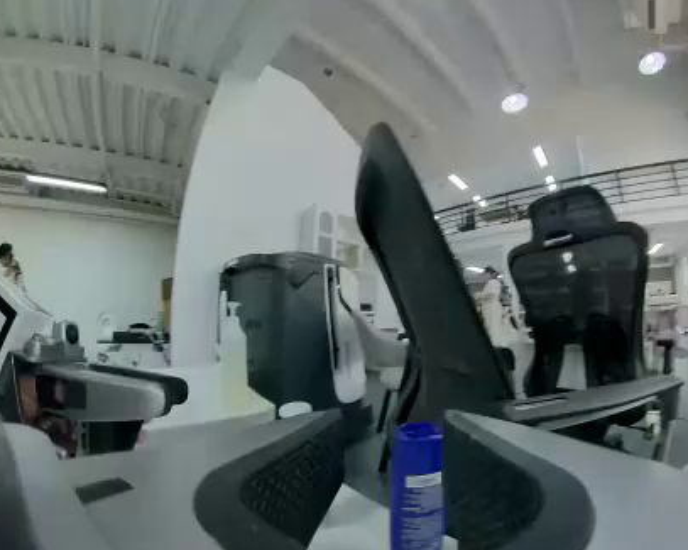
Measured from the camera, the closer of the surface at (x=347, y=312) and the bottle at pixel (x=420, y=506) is the bottle at pixel (x=420, y=506).
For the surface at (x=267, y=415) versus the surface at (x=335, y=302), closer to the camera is the surface at (x=267, y=415).
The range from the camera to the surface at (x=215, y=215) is 1.47 meters.
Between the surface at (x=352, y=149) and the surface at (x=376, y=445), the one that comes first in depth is the surface at (x=376, y=445).
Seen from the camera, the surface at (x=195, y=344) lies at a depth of 1.33 meters.
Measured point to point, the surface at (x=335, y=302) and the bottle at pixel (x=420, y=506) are 1.18 meters apart.
